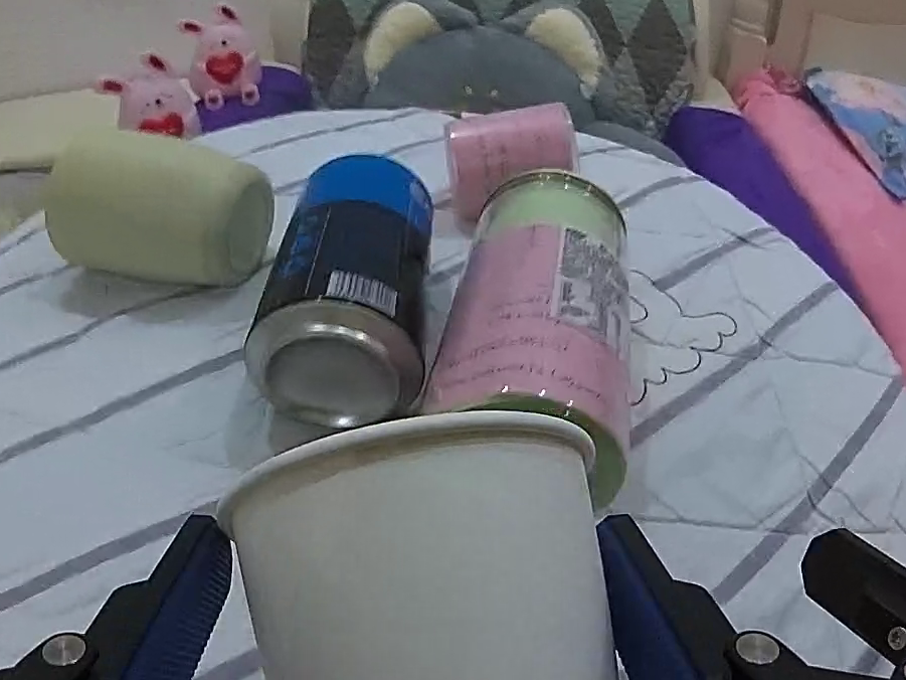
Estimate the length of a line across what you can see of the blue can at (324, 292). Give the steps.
Real size ≈ 5.8 cm
Edges: (263, 290), (425, 297)
Size in the image = √((425 − 263)² + (297 − 290)²) = 162 px
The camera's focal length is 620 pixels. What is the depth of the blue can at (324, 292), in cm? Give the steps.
Distance = focal length × real size / size in the image = 620 × 5.8 / 162 = 22.2 cm
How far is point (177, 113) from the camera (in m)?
0.662
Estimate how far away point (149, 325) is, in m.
0.277
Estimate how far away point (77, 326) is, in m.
0.277
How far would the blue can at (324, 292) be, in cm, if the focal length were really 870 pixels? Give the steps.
Distance = focal length × real size / size in the image = 870 × 5.8 / 162 = 31.1 cm
